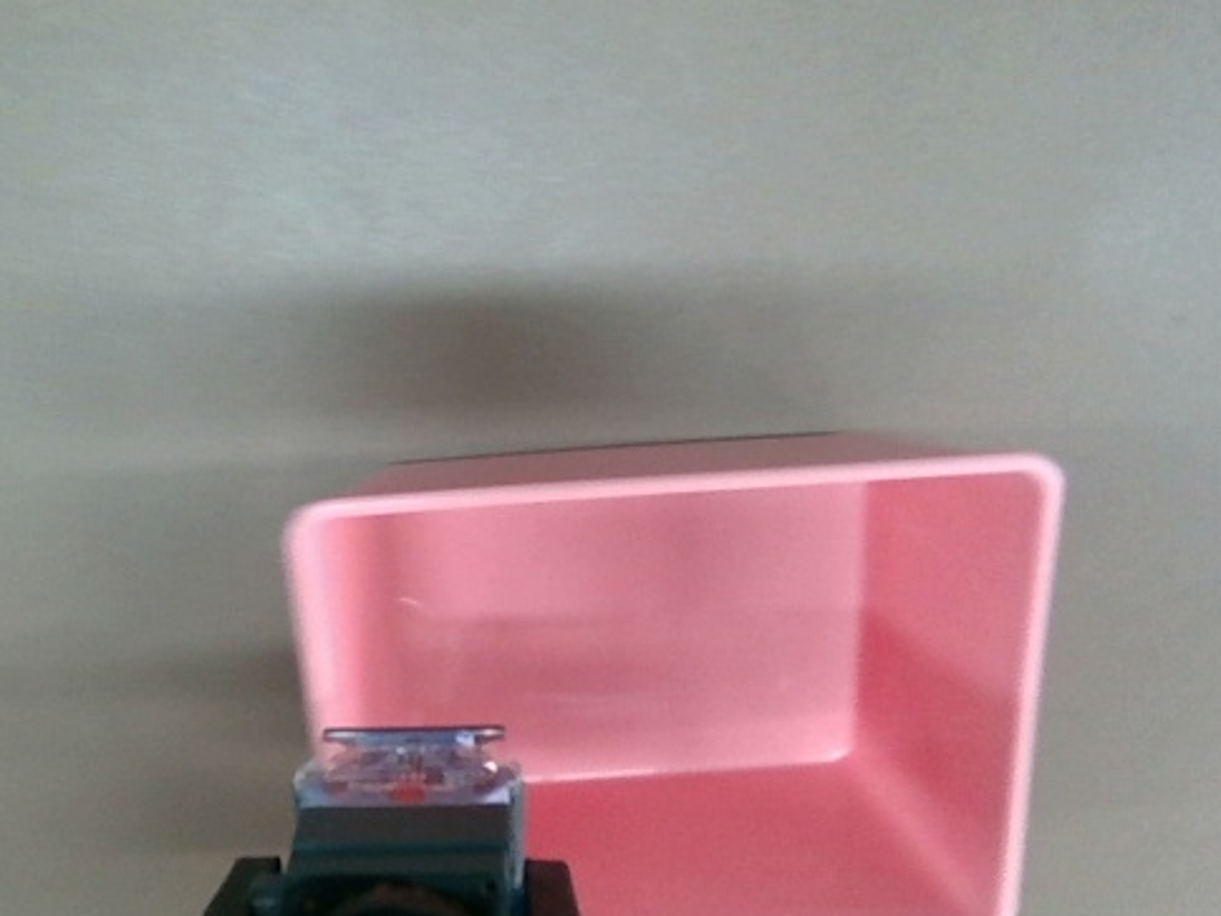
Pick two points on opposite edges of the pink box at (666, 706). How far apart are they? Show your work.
True size ≈ 14.6 cm
Edge pixels: (312, 728), (1037, 684)
Apparent size = √((1037 - 312)² + (728 - 684)²) = 726 px
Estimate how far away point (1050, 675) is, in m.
0.273
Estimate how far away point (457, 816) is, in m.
0.144
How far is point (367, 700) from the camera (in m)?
0.222
